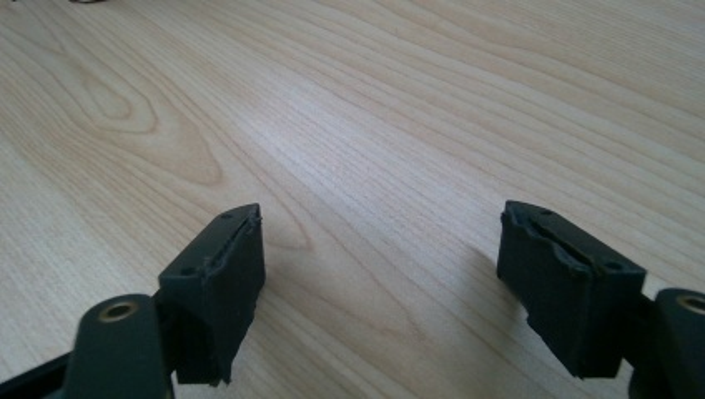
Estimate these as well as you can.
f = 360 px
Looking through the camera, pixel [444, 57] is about 0.153 metres away.
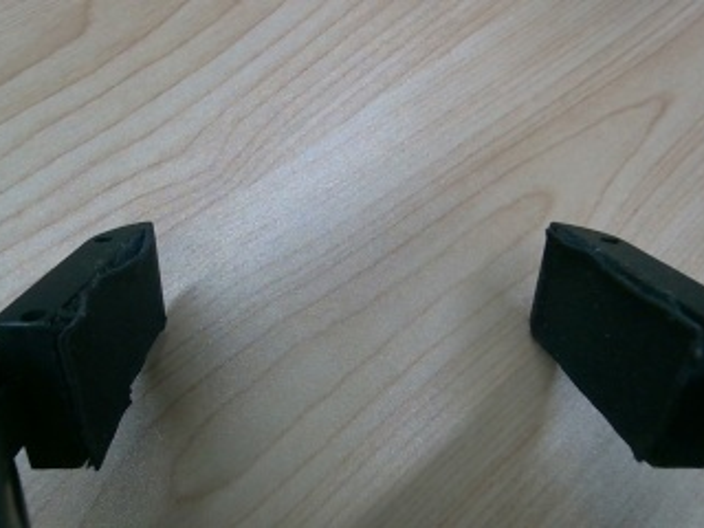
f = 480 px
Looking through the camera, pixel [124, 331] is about 0.072 metres away.
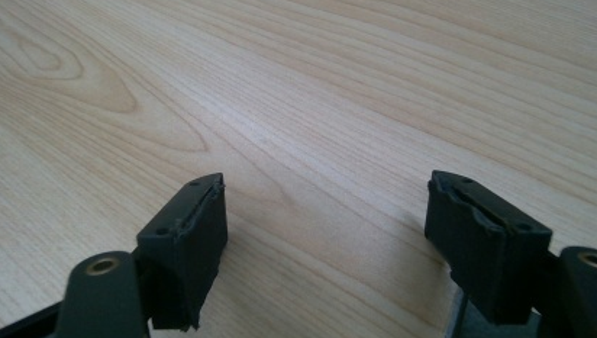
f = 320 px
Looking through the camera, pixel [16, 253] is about 0.103 metres away.
